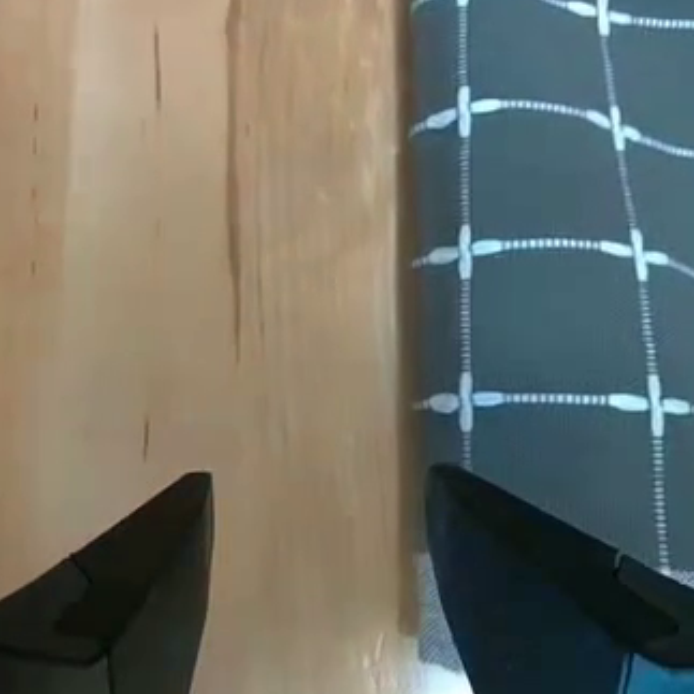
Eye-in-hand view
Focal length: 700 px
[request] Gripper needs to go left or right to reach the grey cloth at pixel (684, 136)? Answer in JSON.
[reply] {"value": "right"}
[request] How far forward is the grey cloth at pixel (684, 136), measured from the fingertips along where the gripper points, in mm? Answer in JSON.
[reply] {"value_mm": 68}
